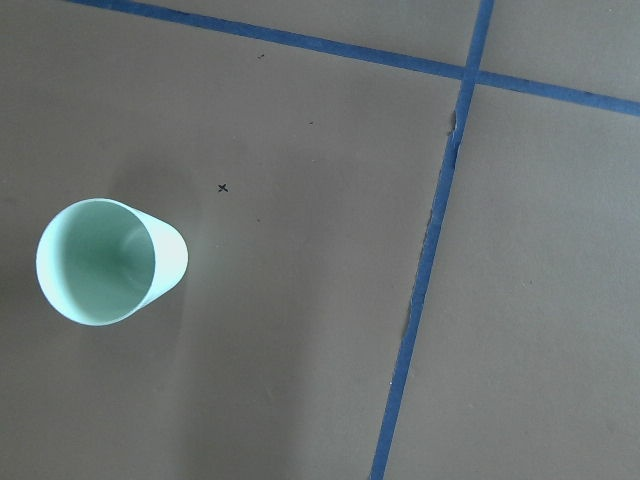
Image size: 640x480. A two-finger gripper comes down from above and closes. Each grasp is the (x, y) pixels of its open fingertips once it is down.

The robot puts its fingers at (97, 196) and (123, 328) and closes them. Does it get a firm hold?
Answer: Yes

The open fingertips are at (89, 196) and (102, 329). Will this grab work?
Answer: Yes

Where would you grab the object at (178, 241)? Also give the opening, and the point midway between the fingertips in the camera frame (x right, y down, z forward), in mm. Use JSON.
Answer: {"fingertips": [[112, 192], [124, 327]], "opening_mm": 90, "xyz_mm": [-135, 14, 307]}

